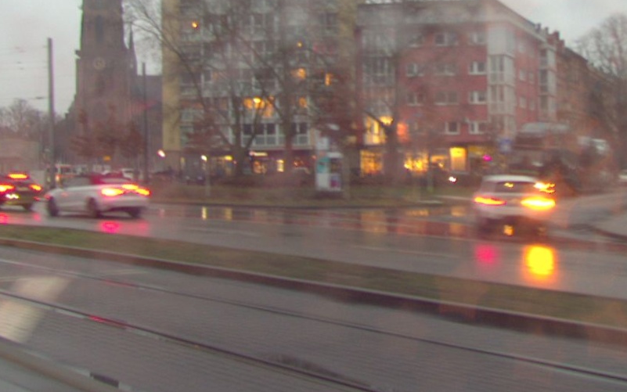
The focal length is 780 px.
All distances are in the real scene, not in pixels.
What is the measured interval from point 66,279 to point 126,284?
1112 mm

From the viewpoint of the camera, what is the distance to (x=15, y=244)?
15.2 m

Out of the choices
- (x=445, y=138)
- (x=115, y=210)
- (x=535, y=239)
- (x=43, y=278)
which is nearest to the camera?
(x=43, y=278)

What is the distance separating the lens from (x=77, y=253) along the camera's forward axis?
1356 centimetres

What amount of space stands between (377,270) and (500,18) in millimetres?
69186

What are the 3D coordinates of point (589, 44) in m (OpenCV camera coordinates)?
(28.11, -15.06, 78.35)

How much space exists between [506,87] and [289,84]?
26337 mm

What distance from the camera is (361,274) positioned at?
10.4m

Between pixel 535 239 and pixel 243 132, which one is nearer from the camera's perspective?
pixel 535 239

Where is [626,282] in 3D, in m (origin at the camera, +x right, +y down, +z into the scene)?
(4.23, 1.13, 10.50)

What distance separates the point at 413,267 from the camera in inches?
476

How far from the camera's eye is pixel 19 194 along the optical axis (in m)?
30.5

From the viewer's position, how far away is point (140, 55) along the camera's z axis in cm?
6074

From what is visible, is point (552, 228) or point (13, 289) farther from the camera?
point (552, 228)

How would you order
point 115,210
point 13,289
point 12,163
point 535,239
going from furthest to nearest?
point 12,163 > point 115,210 > point 535,239 > point 13,289

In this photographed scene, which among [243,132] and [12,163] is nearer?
[243,132]

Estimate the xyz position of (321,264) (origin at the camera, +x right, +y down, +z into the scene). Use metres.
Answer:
(0.12, 0.98, 11.57)

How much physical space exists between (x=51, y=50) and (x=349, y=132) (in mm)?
27491

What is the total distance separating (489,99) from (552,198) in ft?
193

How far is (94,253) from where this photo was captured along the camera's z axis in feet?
43.1

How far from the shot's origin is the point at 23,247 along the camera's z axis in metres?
14.8

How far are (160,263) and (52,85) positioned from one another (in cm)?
4507

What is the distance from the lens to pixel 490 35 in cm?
7531
